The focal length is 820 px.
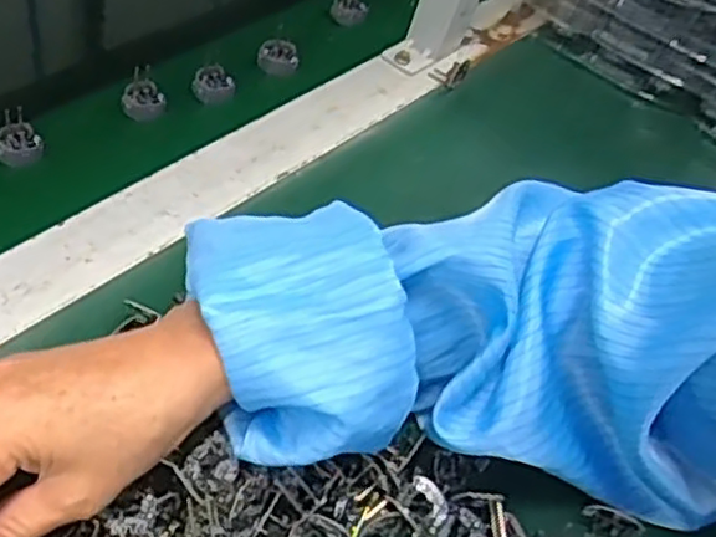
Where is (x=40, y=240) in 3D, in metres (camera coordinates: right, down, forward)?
(-0.175, -0.015, 0.429)

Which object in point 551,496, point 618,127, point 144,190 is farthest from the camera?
point 618,127

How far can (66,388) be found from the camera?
29.1cm

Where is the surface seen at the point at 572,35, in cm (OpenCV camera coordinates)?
(15.8, -17.9, 66.8)

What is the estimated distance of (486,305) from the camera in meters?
0.383

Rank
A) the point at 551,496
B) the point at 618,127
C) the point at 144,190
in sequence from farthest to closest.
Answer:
1. the point at 618,127
2. the point at 144,190
3. the point at 551,496

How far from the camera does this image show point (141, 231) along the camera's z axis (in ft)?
1.488

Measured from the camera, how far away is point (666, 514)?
415 millimetres

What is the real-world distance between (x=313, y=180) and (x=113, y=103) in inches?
5.66

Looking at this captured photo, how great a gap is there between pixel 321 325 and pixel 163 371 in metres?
0.064

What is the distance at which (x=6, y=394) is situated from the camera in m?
0.283

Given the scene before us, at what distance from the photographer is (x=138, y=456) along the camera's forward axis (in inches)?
11.91

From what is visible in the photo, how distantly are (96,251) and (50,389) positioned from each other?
0.524ft

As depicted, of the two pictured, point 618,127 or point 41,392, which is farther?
point 618,127

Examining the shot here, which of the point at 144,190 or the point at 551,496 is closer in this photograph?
the point at 551,496

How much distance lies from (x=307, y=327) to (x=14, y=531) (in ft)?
0.457

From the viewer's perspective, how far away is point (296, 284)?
330 millimetres

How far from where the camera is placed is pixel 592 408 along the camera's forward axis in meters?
0.411

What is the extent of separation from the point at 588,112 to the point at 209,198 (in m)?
0.317

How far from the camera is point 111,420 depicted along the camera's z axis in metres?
0.295

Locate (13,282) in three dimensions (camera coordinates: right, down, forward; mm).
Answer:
(-183, 8, 409)

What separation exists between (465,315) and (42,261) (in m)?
0.220
